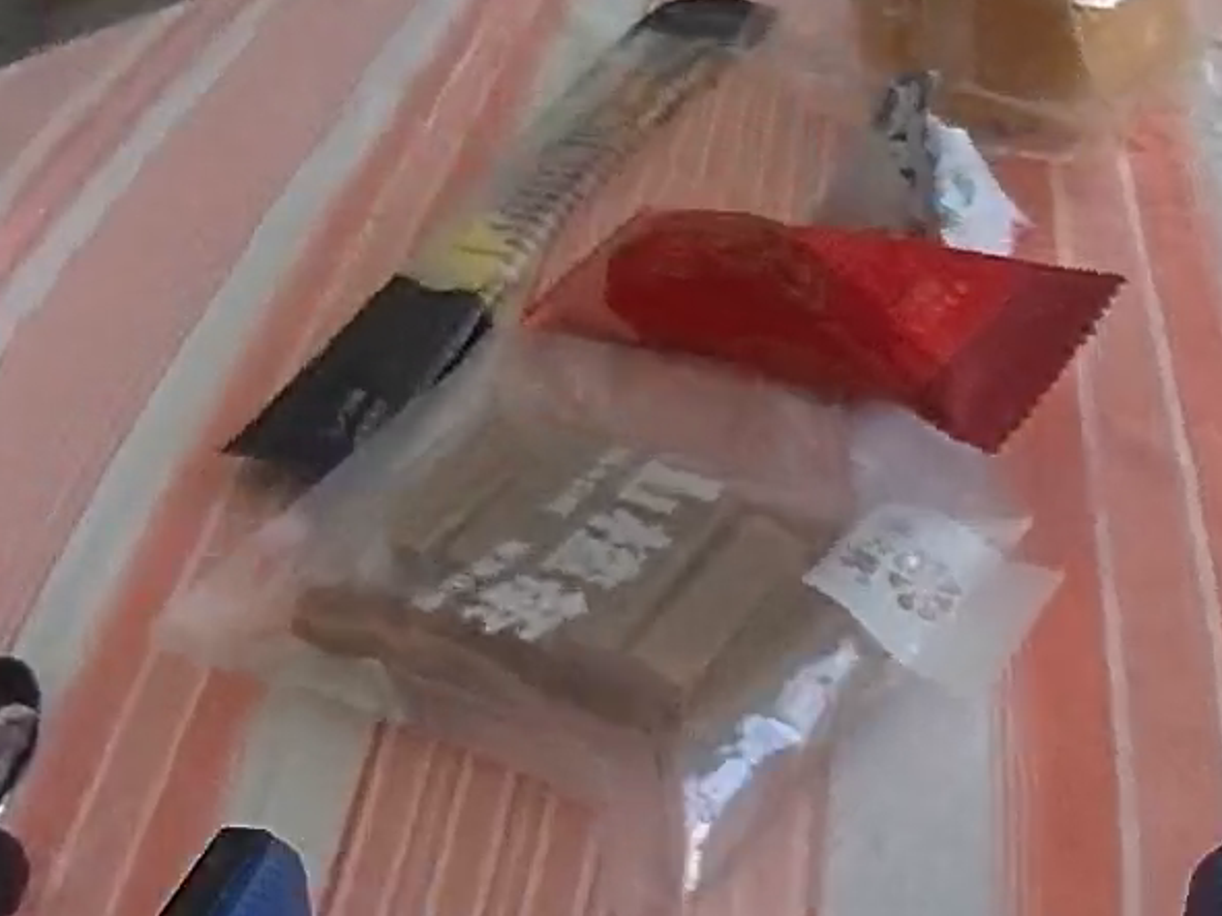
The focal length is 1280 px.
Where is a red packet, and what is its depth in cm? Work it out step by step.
Pixel: (848, 315)
Edge pixels: (807, 388), (840, 228)
Apparent span = √((840 - 807)² + (388 - 228)²) = 163 px
Real span ≈ 3.0 cm
Distance from the camera = focal length · real span / apparent span = 1280 · 3.0 / 163 = 23.6 cm
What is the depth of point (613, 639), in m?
0.193
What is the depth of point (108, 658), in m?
0.249
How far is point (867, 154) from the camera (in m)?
0.248
